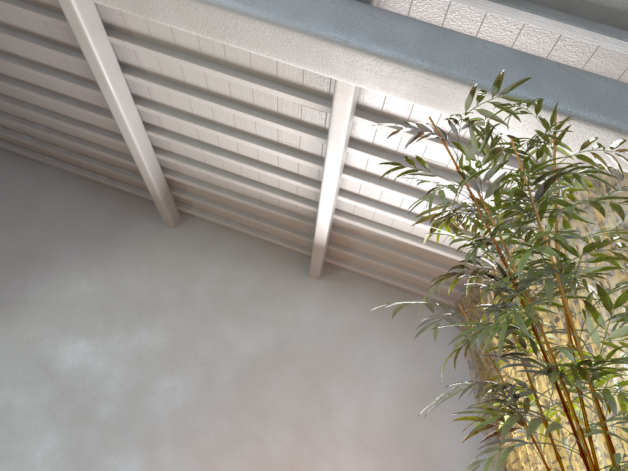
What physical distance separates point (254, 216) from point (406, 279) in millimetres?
2001

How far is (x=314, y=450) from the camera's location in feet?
20.1

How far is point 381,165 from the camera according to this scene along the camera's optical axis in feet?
15.1

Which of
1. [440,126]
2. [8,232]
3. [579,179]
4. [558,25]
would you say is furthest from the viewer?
[8,232]

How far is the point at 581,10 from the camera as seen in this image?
2.74m

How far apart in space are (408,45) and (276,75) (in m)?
1.55

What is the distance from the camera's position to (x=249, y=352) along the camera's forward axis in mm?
6528

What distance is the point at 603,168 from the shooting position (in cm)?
272

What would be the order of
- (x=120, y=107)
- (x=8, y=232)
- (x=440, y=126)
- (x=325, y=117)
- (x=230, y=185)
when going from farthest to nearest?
(x=8, y=232)
(x=230, y=185)
(x=120, y=107)
(x=325, y=117)
(x=440, y=126)

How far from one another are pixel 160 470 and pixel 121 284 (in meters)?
2.24

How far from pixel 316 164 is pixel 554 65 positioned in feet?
8.02

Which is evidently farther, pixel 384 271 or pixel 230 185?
pixel 384 271

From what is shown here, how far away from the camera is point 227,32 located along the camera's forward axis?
9.58 feet

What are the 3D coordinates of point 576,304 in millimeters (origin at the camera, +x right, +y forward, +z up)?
(5851, 12138, -1540)

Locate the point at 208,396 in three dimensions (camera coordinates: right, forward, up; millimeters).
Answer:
(-1226, 6304, -1866)

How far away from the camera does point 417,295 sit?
6924 mm

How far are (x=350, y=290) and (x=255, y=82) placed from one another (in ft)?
11.4

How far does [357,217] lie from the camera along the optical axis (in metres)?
5.59

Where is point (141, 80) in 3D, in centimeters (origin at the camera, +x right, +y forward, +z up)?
(-145, 460, 131)

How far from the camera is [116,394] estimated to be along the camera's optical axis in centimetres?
626

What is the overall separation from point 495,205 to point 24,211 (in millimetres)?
6553

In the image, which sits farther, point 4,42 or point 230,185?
point 230,185
